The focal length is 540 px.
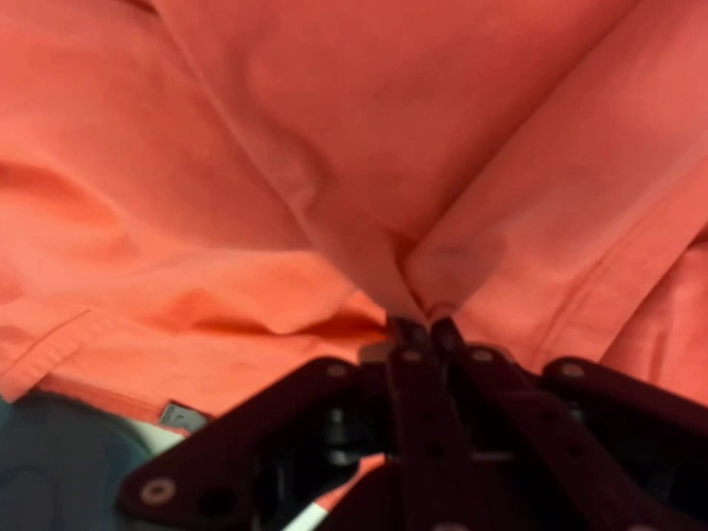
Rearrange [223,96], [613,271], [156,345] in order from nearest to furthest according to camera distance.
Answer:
[223,96]
[613,271]
[156,345]

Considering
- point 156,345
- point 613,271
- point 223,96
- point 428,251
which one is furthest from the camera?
point 156,345

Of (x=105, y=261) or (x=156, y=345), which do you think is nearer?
(x=105, y=261)

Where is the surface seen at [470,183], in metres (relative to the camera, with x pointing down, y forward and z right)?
(-0.024, 0.158, 0.033)

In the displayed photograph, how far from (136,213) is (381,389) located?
0.280 ft

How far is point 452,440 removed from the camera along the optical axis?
0.305 ft

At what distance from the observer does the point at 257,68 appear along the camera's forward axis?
5.37 inches

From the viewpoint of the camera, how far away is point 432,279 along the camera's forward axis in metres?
0.160

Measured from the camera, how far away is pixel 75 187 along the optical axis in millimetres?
152

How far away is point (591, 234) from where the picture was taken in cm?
15.5

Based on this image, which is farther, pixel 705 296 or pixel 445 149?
pixel 705 296

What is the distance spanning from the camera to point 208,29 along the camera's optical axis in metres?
0.128

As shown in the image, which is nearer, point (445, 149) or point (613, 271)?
point (445, 149)

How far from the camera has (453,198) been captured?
16.0 centimetres

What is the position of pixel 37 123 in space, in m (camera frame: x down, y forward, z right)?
(-0.038, 0.138, -0.084)

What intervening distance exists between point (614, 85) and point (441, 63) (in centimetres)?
4.2

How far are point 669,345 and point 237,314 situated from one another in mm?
150

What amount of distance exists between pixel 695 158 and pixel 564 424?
0.091 metres

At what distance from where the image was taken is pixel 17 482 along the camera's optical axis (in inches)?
8.05

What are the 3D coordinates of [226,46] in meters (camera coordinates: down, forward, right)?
(-0.054, 0.132, -0.032)

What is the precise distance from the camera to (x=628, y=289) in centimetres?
18.4

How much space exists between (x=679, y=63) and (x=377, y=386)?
0.341 ft

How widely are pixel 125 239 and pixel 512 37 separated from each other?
0.401 feet
